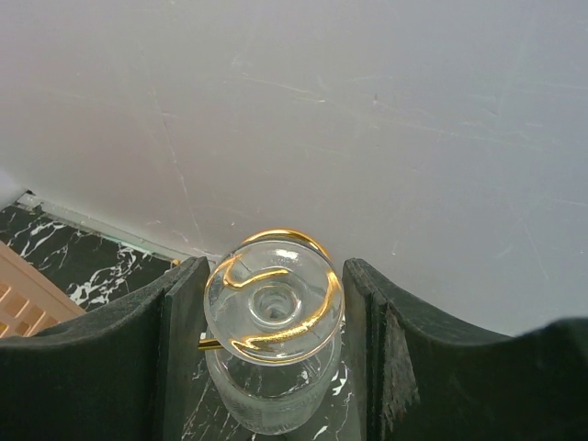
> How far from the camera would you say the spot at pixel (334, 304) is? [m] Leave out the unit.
0.144
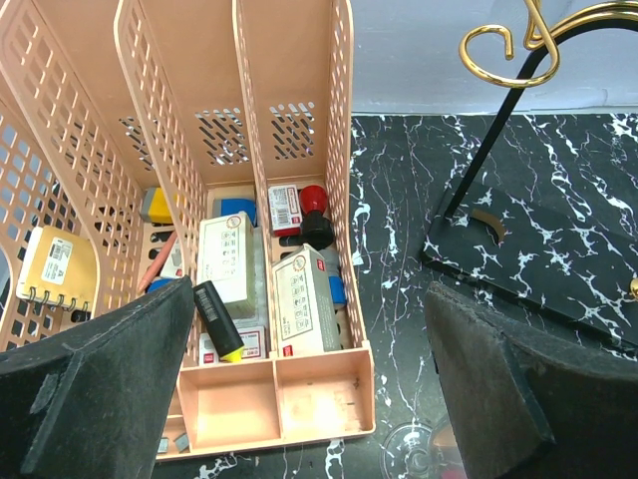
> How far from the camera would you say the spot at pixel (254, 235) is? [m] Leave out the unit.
0.455
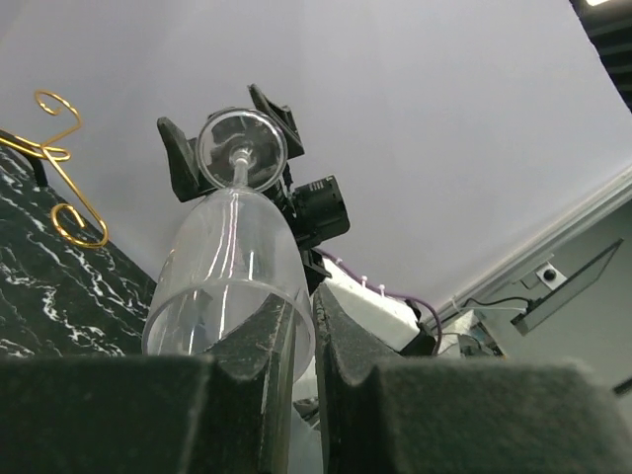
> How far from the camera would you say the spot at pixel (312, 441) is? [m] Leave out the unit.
0.857
